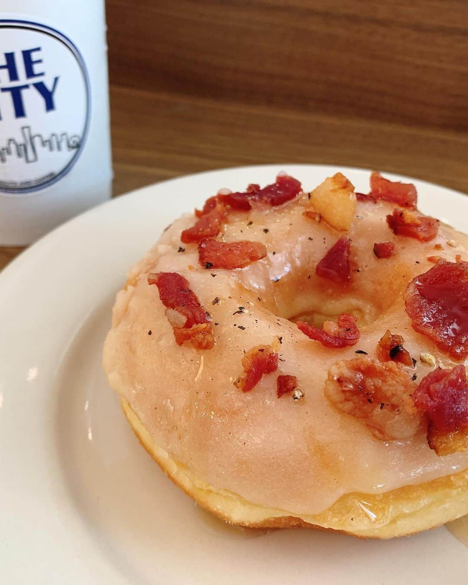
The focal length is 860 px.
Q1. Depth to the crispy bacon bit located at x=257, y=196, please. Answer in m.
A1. 0.208

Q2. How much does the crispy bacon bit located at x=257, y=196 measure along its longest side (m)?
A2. 0.026

